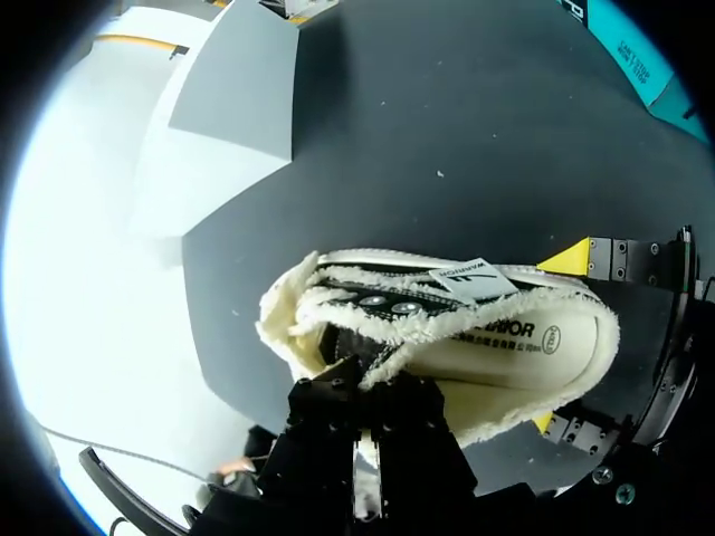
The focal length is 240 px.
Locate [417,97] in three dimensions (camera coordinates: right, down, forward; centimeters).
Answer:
(4.6, -15.2, 15.7)

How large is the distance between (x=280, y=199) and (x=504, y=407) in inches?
10.64

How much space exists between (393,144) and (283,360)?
10.13 inches

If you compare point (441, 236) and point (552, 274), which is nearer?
point (552, 274)

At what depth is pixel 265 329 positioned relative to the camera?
13.0 cm

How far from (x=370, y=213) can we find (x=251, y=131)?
142 millimetres

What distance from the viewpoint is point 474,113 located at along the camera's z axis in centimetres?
13.7

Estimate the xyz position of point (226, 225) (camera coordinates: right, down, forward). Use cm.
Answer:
(-20.3, -7.4, 30.2)

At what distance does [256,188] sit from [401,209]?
0.19 meters

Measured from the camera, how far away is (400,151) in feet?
0.56

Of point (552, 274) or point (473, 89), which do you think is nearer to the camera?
point (552, 274)

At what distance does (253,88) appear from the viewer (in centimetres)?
16.7

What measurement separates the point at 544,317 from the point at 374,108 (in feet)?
0.70

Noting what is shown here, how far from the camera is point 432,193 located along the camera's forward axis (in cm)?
16.2

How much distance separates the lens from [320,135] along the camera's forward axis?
0.682 ft

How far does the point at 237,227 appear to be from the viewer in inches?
11.24

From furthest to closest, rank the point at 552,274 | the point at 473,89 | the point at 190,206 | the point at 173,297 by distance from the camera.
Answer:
the point at 173,297 > the point at 190,206 > the point at 473,89 > the point at 552,274

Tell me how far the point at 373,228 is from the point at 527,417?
0.570ft

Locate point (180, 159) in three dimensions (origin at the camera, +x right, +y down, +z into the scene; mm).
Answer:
(-168, -106, 147)

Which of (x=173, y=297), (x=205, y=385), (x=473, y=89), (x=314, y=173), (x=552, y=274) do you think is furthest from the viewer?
(x=205, y=385)

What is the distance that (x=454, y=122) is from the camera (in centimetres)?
14.6

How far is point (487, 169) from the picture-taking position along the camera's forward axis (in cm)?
14.0
